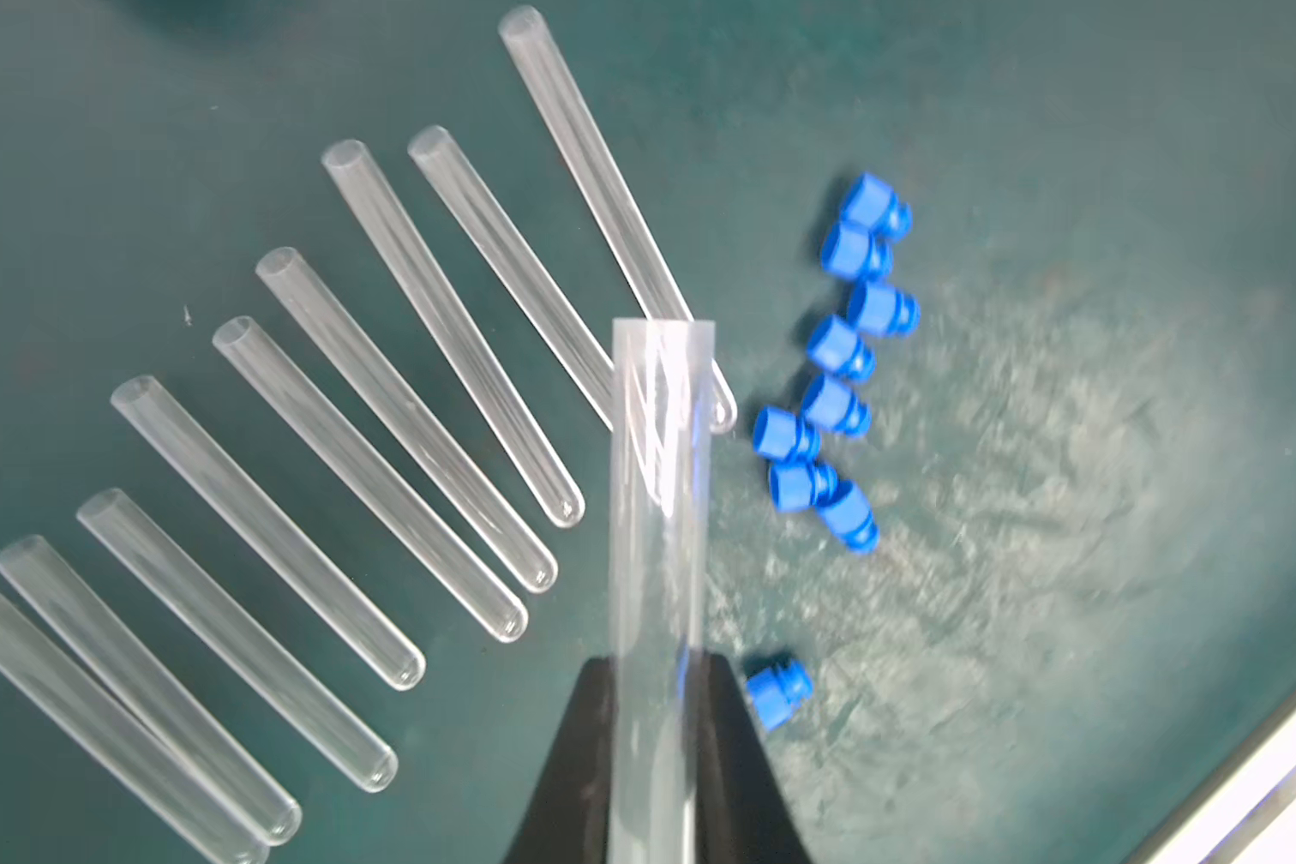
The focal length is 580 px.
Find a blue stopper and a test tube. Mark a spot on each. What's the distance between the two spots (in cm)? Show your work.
Blue stopper: pixel (841, 352), depth ≈ 19.2 cm
Test tube: pixel (143, 402), depth ≈ 22.1 cm
Gap across the image ≈ 25.9 cm
Depth gap = 22.1 - 19.2 = 2.9 cm
Total distance = sqrt(gap across the image^2 + depth gap^2) = sqrt(25.9^2 + 2.9^2) = 26.1 cm
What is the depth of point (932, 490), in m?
0.20
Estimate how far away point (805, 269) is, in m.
0.20
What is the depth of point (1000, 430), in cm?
19.4
